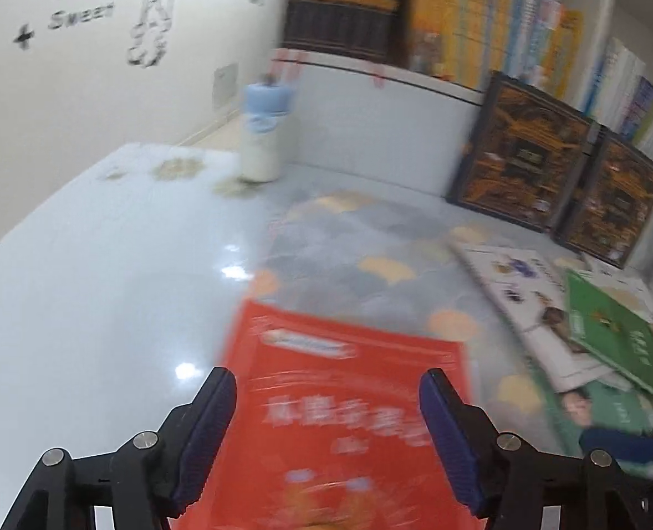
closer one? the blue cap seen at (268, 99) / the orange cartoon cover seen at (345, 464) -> the orange cartoon cover
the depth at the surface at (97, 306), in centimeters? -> Approximately 25.0 centimeters.
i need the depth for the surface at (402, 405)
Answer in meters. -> Maybe 0.193 meters.
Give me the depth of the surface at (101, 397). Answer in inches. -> 7.4 inches from the camera.
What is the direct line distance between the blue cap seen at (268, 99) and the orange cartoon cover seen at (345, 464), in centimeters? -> Somewhere around 40.6 centimeters.
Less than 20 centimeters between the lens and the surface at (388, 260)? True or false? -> False
